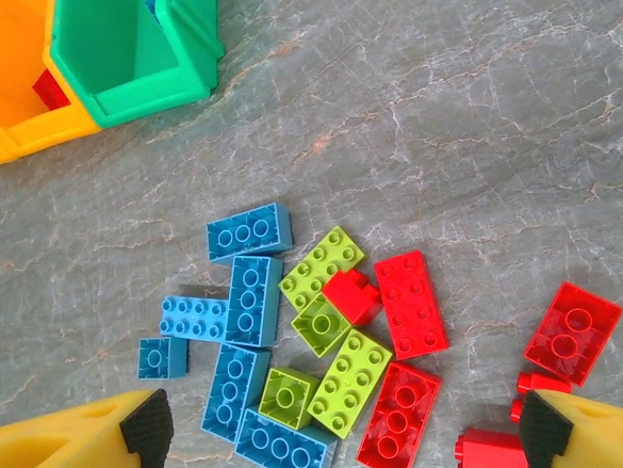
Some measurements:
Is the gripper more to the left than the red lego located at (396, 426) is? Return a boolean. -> true
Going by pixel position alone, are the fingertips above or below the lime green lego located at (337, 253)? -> below
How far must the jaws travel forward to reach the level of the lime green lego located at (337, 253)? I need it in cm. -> 19.8 cm
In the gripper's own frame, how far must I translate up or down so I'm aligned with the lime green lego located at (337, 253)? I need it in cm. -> 5.8 cm down
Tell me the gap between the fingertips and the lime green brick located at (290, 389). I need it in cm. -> 19.6 cm
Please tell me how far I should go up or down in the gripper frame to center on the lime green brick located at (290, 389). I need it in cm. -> 13.2 cm down
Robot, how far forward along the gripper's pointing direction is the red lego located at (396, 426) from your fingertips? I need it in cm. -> 11.2 cm
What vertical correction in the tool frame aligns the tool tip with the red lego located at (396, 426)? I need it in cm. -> 13.3 cm down
